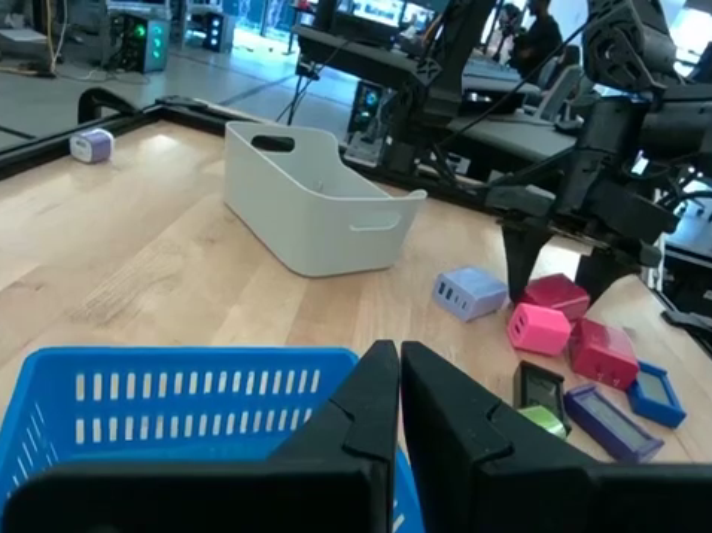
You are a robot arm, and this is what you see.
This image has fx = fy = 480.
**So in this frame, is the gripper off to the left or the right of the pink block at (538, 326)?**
left

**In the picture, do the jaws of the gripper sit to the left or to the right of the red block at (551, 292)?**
left

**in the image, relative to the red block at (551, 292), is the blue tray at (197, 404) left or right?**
left

